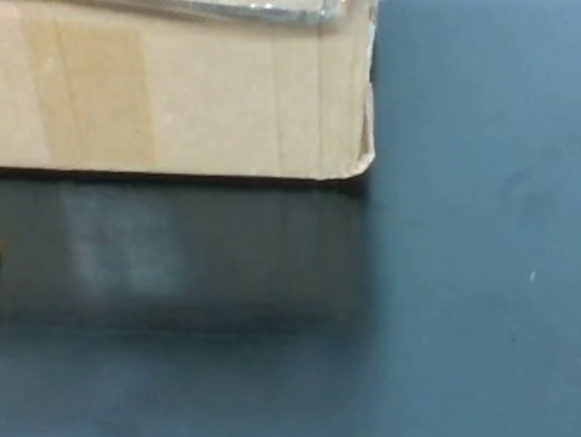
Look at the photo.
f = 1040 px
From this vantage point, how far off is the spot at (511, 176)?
roughly 52.1 cm

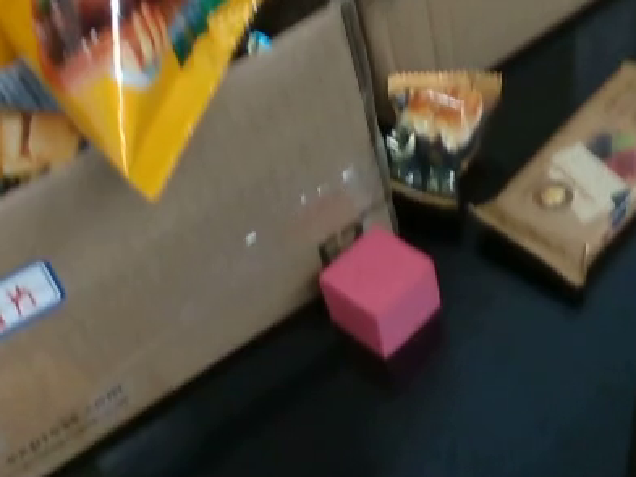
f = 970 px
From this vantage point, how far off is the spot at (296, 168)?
roughly 41.4 cm

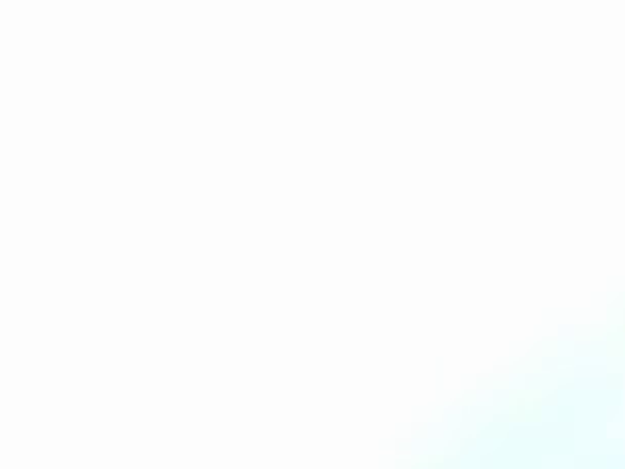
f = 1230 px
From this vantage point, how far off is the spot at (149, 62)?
roughly 43.5 cm

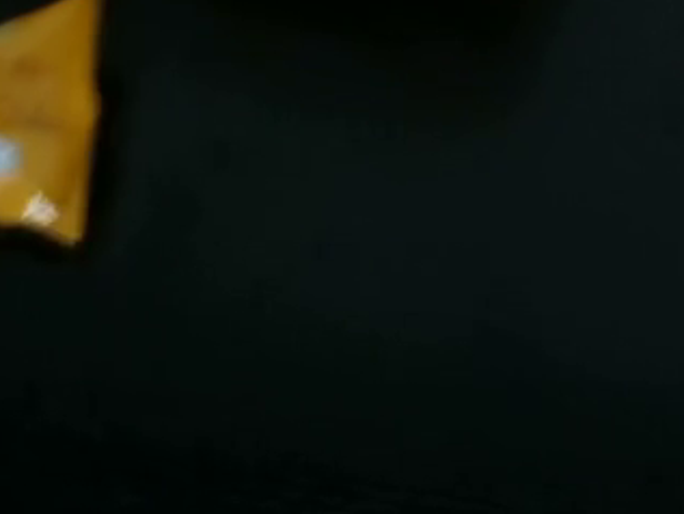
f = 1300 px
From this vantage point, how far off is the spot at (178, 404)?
roughly 34.8 cm

